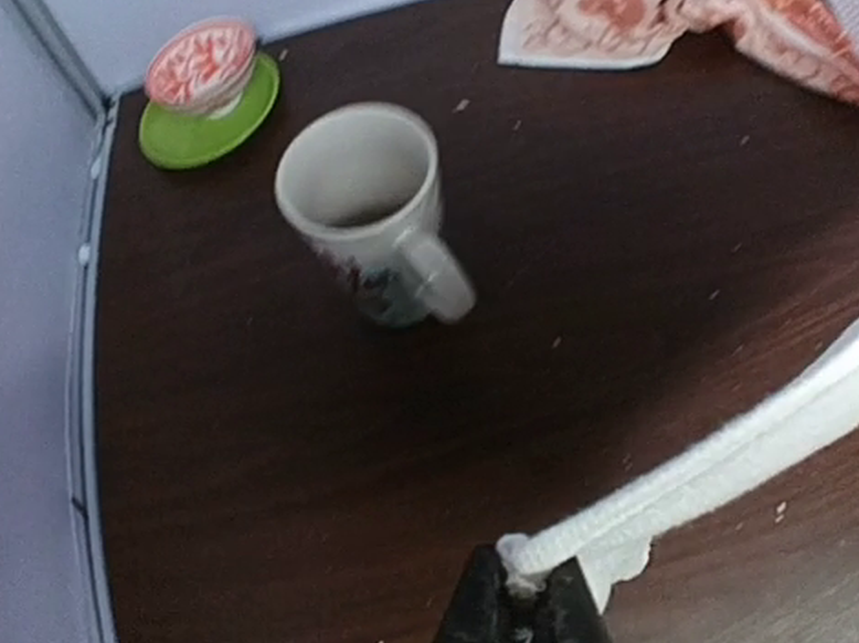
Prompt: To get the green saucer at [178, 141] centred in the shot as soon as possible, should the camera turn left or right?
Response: Left

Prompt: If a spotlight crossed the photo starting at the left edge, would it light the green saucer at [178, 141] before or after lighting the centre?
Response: Before

